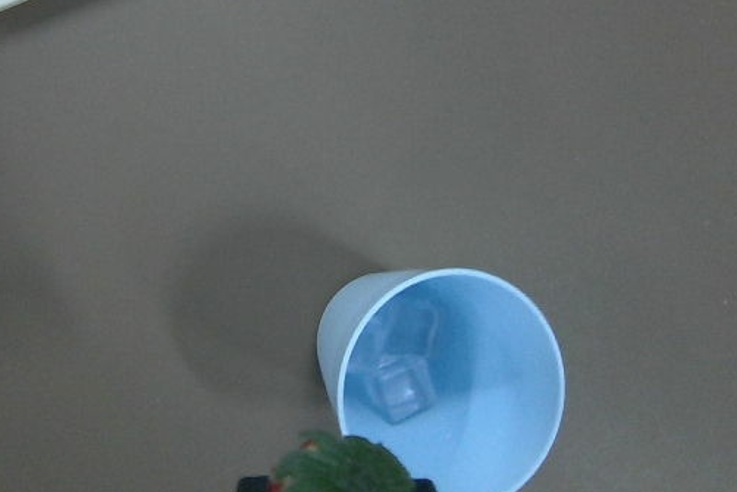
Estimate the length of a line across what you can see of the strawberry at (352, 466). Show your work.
Physical size ≈ 2.7 cm
Edges: (276, 466), (404, 466)
Size in pixels = 404 - 276 = 128 px
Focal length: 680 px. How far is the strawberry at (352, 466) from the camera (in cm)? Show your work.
Distance from the camera = focal length * physical size / size in pixels = 680 * 2.7 / 128 = 14.3 cm
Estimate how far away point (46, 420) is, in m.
0.27
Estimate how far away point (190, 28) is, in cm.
29.5
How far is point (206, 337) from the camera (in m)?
0.29
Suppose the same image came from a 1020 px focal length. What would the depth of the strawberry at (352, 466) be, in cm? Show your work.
Distance from the camera = focal length * physical size / size in pixels = 1020 * 2.7 / 128 = 21.5 cm
